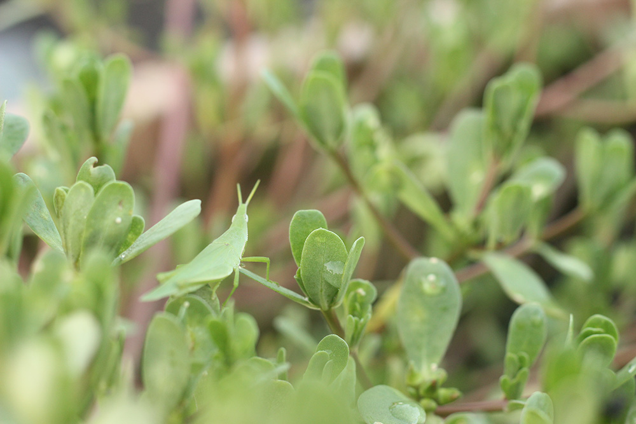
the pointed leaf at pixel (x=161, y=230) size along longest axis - 1.8 centimetres
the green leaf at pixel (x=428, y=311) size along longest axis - 2.4 centimetres
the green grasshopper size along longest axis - 2.8 centimetres
